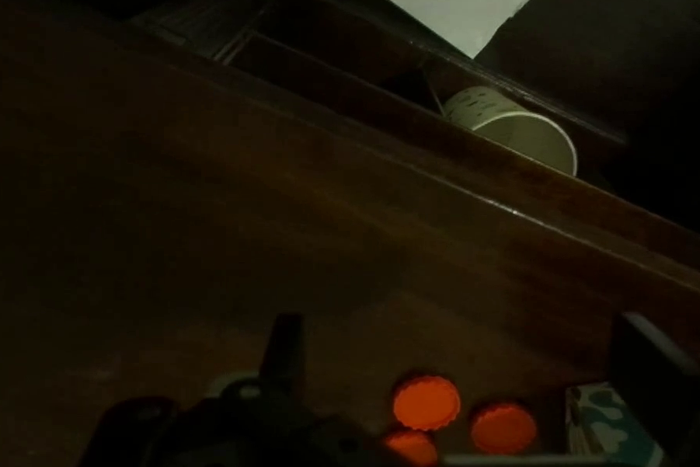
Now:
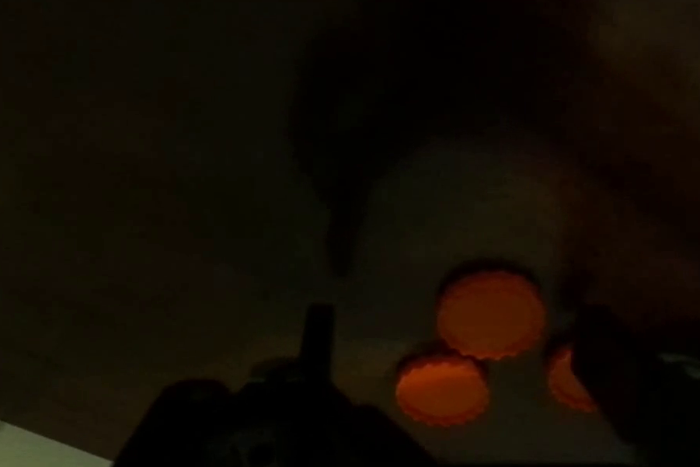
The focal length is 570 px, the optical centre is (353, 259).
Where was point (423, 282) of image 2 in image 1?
[380, 388]
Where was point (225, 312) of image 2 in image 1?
hidden
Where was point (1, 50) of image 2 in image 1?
[118, 294]
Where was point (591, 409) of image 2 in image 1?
[503, 453]
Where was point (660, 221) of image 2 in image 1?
[509, 336]
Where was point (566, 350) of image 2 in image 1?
[477, 417]
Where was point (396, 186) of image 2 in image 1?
[355, 336]
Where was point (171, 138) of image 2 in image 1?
[218, 327]
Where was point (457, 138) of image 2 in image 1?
[384, 308]
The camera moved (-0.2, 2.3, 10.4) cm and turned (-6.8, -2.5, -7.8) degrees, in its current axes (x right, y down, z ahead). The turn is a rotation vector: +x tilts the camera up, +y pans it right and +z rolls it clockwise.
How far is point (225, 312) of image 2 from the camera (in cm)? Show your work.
Same point in image 1: hidden, so can't triangulate
Depth by eye ≈ 18.6 cm
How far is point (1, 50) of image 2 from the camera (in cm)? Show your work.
Same point in image 1: (118, 294)
Lens distortion: small
With the camera's turn undone = (118, 294) rotated by (6.8, 2.5, 7.8) degrees = (148, 196)
Shift in x = 148 - 1 = 147 px
Pixels from centre = 148 - 353 = -205 px
Depth = (focal length · move right - pixels from centre · move ahead) / shift = (570 · (-0.2) - (-205) · 10.4) / 147 = (-114 - (-2132)) / 147 = 2018 / 147 = 13.7 cm
